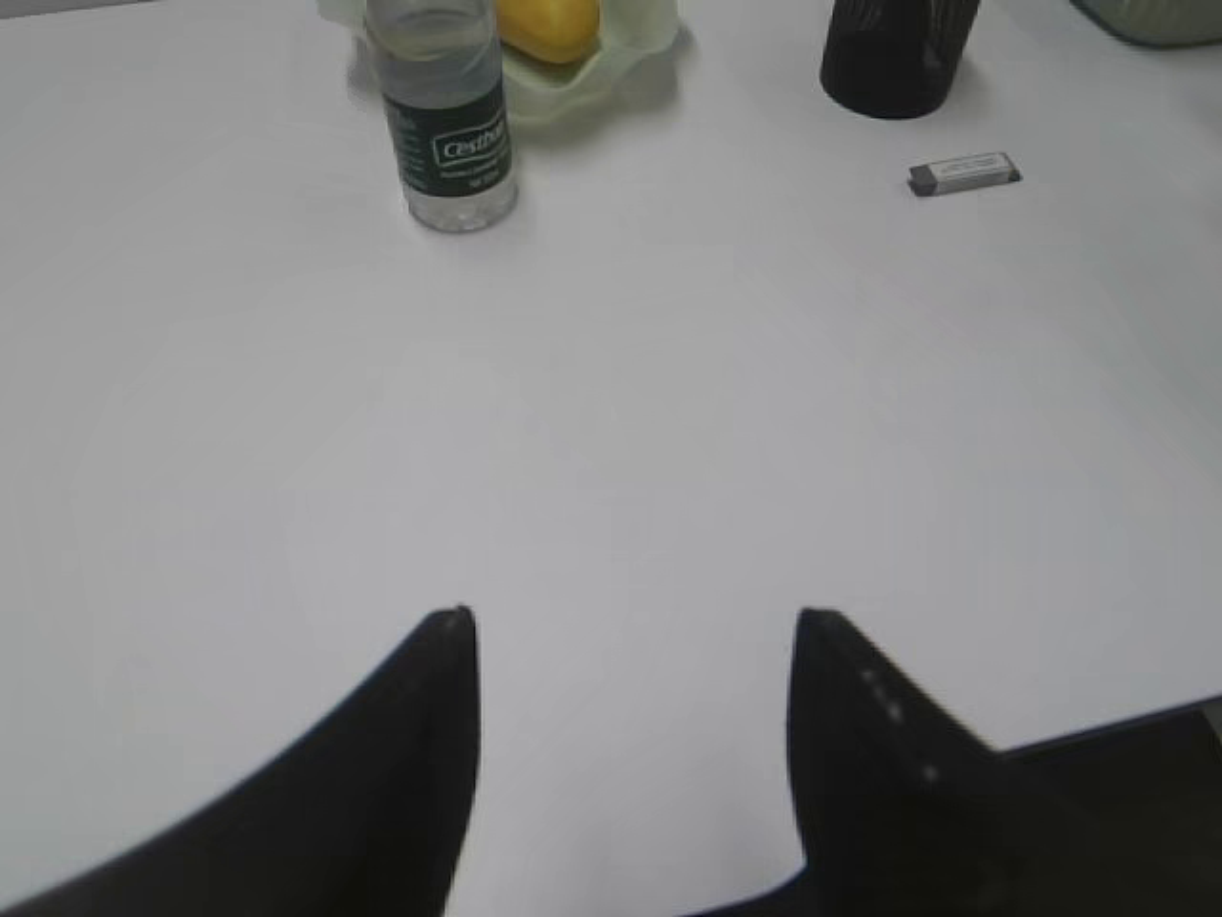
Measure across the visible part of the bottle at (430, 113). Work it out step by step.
Physical size ≈ 5.5 cm
Edges: (388, 119), (505, 104)
Size in pixels = √((505 − 388)² + (119 − 104)²) = 118 px
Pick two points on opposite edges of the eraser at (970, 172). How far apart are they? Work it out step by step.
Physical size ≈ 5.9 cm
Edges: (909, 183), (1013, 165)
Size in pixels = √((1013 − 909)² + (183 − 165)²) = 106 px
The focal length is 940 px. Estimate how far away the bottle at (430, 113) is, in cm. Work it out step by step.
Depth = focal length × physical size ÷ size in pixels = 940 × 5.5 ÷ 118 = 43.8 cm
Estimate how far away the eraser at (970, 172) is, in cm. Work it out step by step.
Depth = focal length × physical size ÷ size in pixels = 940 × 5.9 ÷ 106 = 52.3 cm
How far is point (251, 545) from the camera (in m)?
0.382
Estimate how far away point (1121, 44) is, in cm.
60.0
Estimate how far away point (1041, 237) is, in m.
0.494
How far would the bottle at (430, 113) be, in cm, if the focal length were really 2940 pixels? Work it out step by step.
Depth = focal length × physical size ÷ size in pixels = 2940 × 5.5 ÷ 118 = 137.0 cm
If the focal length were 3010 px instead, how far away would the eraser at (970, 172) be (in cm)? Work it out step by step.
Depth = focal length × physical size ÷ size in pixels = 3010 × 5.9 ÷ 106 = 167.5 cm
